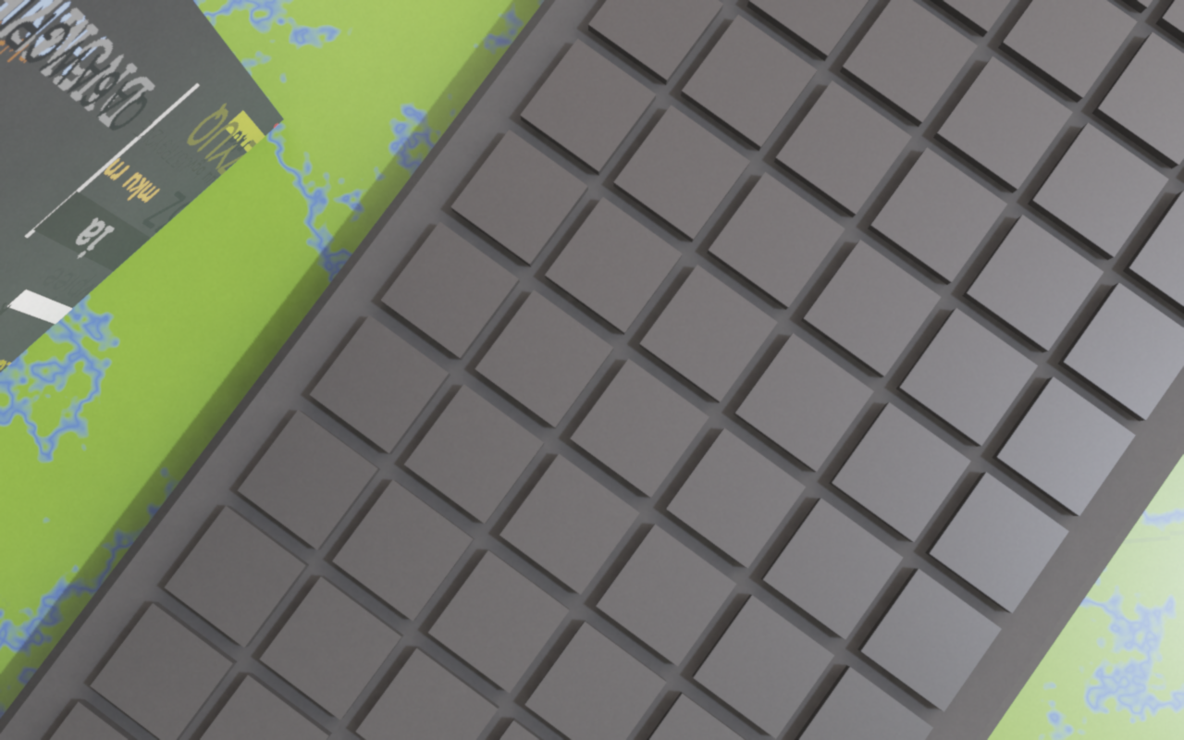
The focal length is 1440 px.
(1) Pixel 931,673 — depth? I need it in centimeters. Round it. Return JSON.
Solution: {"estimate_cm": 23}
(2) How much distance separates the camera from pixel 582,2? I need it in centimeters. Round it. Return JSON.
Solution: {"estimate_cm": 24}
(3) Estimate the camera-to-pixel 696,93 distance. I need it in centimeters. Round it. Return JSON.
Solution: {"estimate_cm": 24}
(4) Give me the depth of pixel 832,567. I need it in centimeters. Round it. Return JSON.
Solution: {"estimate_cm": 23}
